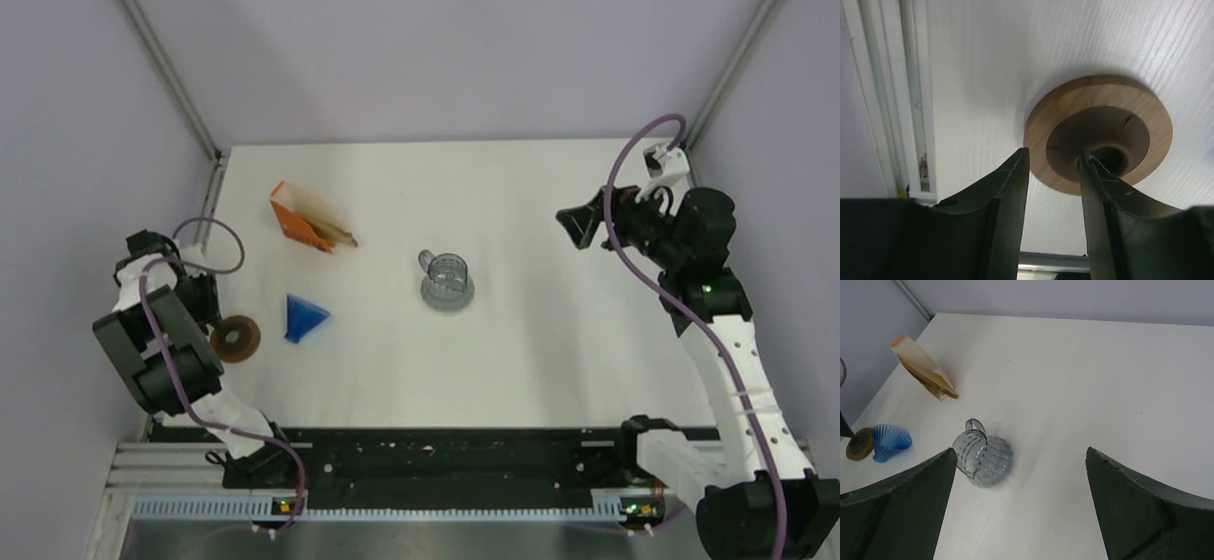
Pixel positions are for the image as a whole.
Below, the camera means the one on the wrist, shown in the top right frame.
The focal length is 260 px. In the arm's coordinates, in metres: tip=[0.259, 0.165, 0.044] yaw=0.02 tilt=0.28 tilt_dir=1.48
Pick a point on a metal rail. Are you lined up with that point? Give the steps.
Metal rail: pixel (912, 84)
Spot straight below the gripper: (1052, 140)
Offset right in the picture ≈ -0.092 m
Offset up in the picture ≈ 0.029 m
Picture right, in the arm's axes = (cos(yaw), sin(yaw)) = (cos(0.02), sin(0.02)) = (1.000, 0.020)
Picture up, in the arm's axes = (-sin(yaw), cos(yaw)) = (-0.020, 1.000)
Move = offset right * picture right + offset up * picture up = -0.092 * (1.000, 0.020) + 0.029 * (-0.020, 1.000) = (-0.093, 0.027) m
Target = tip + move = (0.259, 0.165) + (-0.093, 0.027) = (0.166, 0.192) m
Distance to move = sqrt((-0.093)^2 + 0.027^2) = 0.097 m
Lined up (within 0.02 m)? 0.097 >= 0.02, so no
